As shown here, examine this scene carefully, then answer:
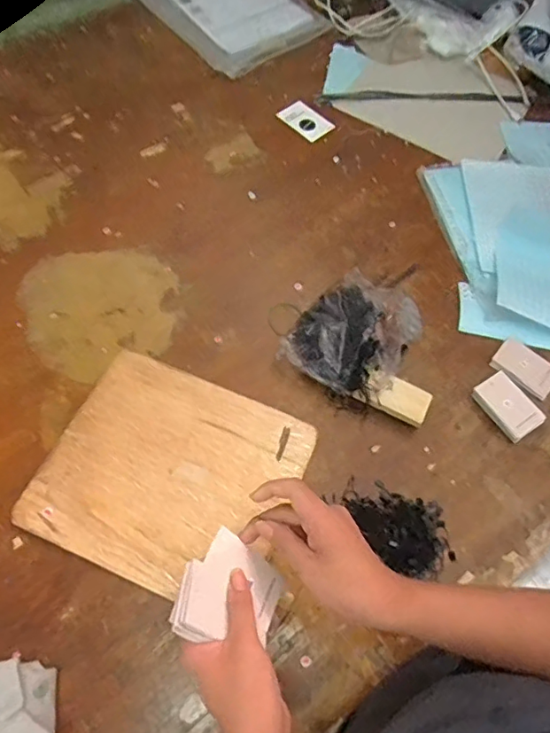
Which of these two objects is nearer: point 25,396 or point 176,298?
point 25,396

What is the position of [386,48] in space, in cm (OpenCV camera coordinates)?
(21.2, -60.5, 99.7)

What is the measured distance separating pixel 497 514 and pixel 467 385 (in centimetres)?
17.0

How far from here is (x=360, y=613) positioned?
39.6 centimetres

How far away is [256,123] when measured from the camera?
90.1 cm

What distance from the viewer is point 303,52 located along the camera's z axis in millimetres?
999

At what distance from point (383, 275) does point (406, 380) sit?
17.4 cm

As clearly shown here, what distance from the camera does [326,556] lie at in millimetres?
410

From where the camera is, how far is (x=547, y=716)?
30.2 cm

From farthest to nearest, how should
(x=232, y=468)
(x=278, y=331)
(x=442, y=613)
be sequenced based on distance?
(x=278, y=331) > (x=232, y=468) > (x=442, y=613)

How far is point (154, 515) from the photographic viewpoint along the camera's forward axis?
0.604 meters

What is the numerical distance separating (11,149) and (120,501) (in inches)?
23.77

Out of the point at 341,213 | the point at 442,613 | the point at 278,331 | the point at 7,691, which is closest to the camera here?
the point at 442,613

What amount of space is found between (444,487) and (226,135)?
658mm

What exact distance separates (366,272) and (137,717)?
61.5 cm

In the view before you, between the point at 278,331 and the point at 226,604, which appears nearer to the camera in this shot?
the point at 226,604

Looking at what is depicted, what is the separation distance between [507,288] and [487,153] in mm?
308

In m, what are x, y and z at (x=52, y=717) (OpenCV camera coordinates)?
(-0.211, 0.333, 0.495)

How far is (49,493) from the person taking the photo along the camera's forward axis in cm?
60.1

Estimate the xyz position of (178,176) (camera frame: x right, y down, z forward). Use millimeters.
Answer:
(-155, -304, 837)

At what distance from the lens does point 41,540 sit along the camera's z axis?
585 millimetres

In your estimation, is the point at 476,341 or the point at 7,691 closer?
the point at 7,691

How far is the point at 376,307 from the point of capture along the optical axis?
0.697m
